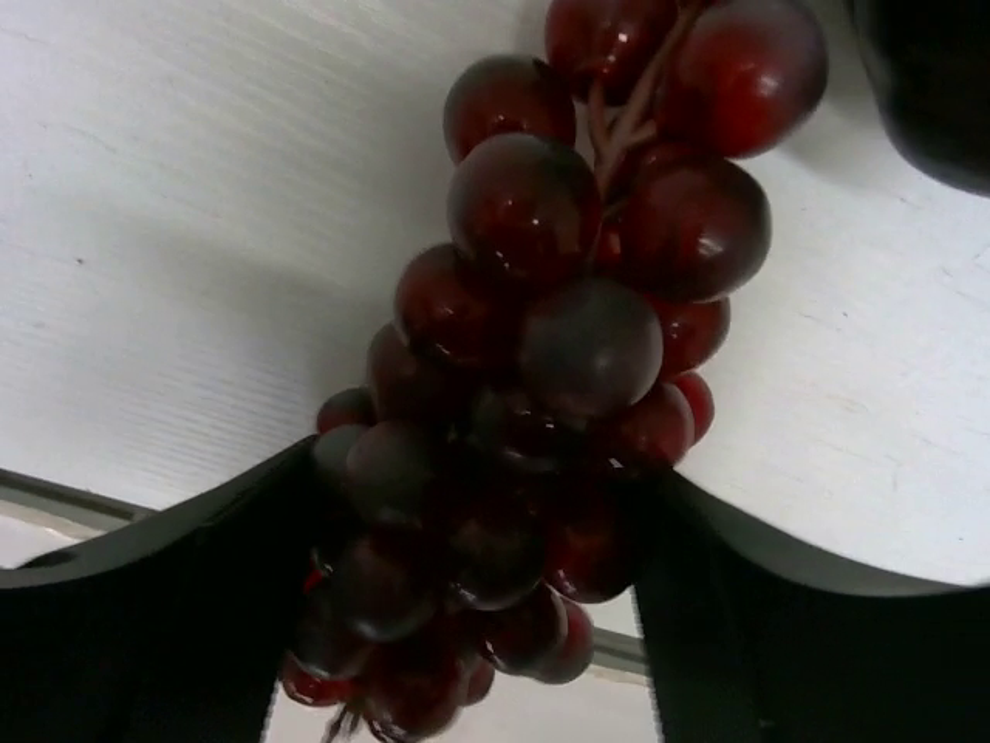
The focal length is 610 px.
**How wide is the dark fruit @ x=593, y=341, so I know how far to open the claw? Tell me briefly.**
The real width of the dark fruit @ x=593, y=341 is roughly 2.2 centimeters.

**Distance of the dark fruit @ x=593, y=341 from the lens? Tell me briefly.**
The dark fruit @ x=593, y=341 has a depth from the camera of 8.7 centimeters.

